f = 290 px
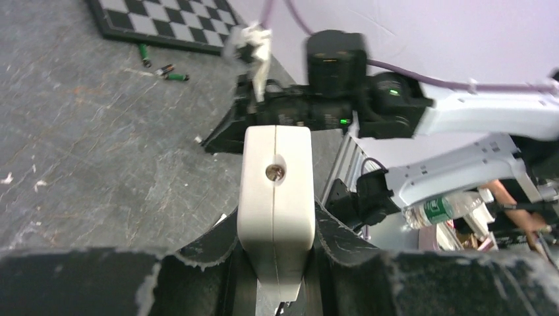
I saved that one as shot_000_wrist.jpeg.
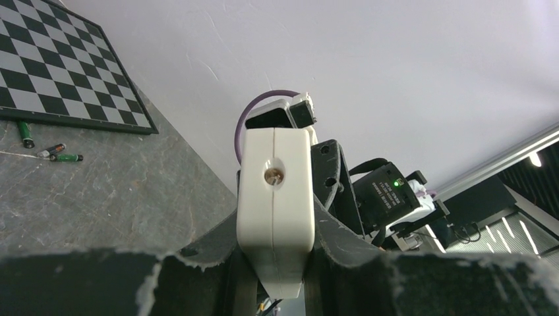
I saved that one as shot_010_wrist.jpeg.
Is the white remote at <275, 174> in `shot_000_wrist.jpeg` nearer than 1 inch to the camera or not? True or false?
false
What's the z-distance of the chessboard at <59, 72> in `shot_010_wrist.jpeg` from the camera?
18.9 inches
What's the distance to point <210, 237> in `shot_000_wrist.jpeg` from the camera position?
3.4 inches
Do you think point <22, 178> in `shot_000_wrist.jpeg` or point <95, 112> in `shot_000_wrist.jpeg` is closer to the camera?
point <22, 178> in `shot_000_wrist.jpeg`
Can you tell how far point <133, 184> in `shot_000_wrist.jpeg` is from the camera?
14.0 inches
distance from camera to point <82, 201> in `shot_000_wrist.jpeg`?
12.2 inches
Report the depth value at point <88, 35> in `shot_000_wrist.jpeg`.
15.7 inches
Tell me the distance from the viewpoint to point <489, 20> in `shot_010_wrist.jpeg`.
26.2 inches
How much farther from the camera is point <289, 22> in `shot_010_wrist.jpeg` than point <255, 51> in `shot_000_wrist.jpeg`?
15.2 inches
